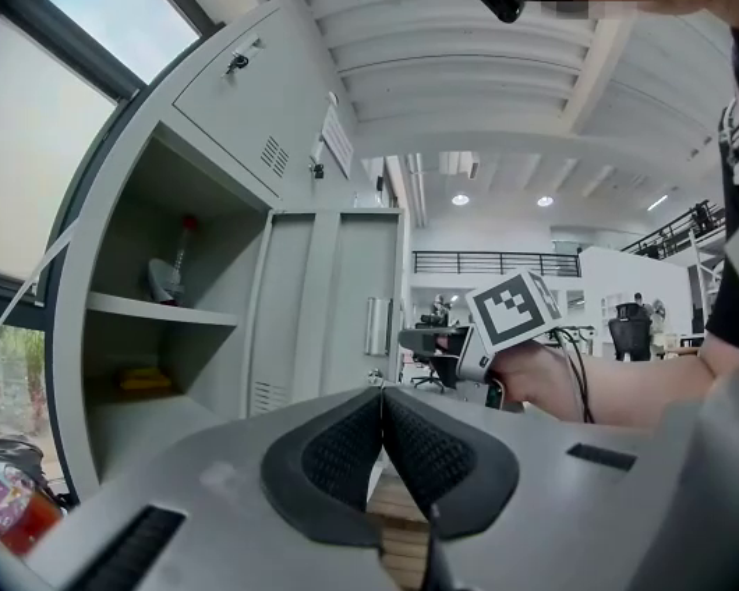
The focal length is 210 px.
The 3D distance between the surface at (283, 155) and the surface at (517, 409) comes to 0.573 m.
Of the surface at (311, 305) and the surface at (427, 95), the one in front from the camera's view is the surface at (311, 305).
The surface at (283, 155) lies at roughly 0.369 m from the camera.
